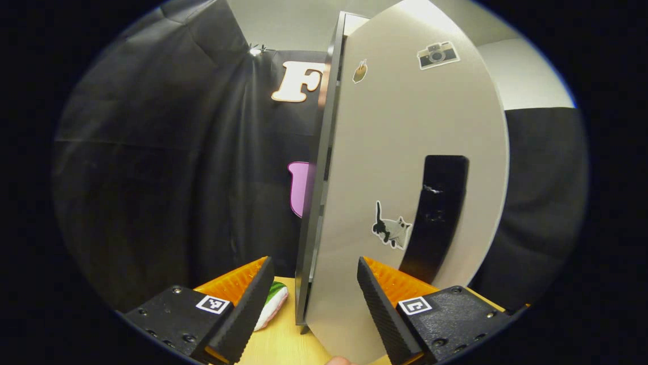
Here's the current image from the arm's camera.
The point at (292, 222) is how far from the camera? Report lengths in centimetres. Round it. 79 cm
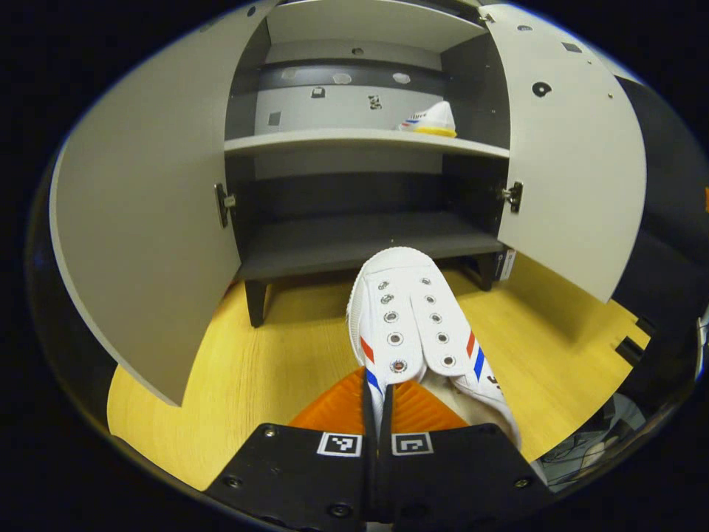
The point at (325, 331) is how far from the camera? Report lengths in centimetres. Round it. 35 cm
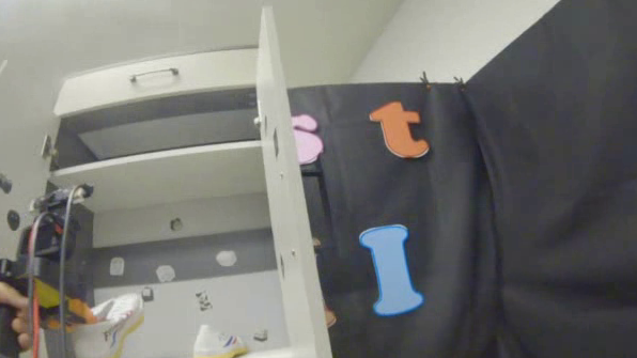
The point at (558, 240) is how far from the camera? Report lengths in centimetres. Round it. 85 cm
